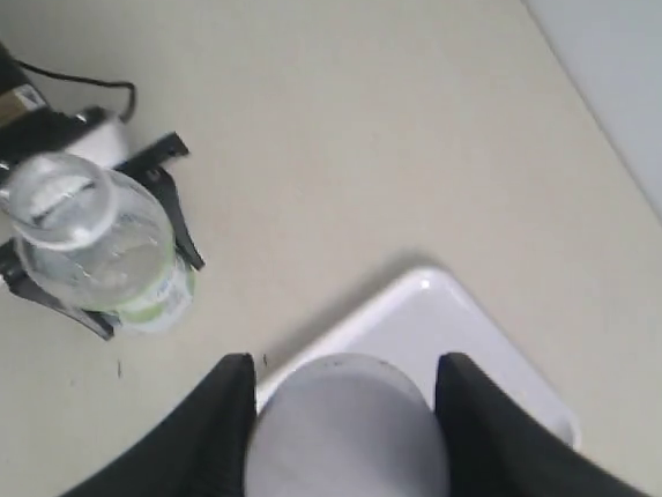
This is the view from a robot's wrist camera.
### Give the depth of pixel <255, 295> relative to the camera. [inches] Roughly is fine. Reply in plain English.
Pixel <255, 295> sits 18 inches from the camera.

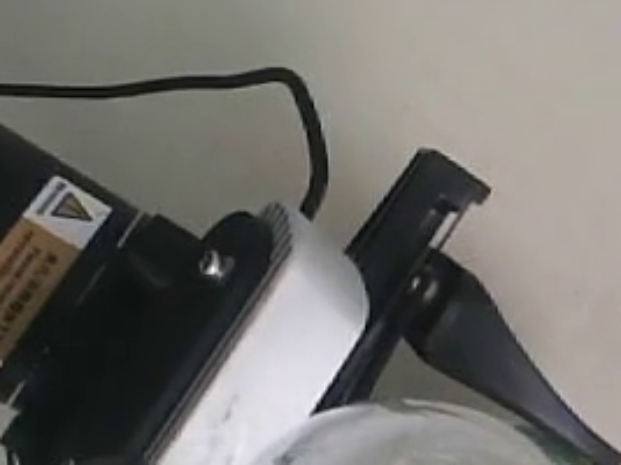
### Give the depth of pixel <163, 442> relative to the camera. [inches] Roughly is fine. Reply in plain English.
Pixel <163, 442> sits 8 inches from the camera.

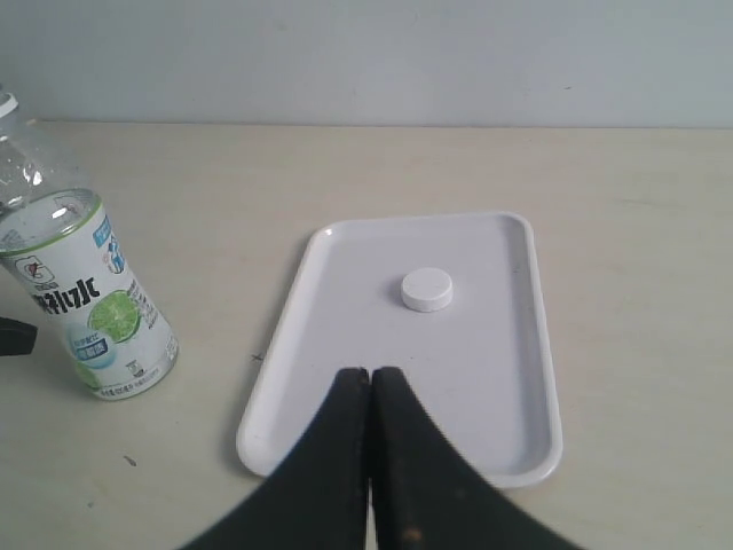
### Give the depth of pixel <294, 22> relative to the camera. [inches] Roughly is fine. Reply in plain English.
Pixel <294, 22> sits 26 inches from the camera.

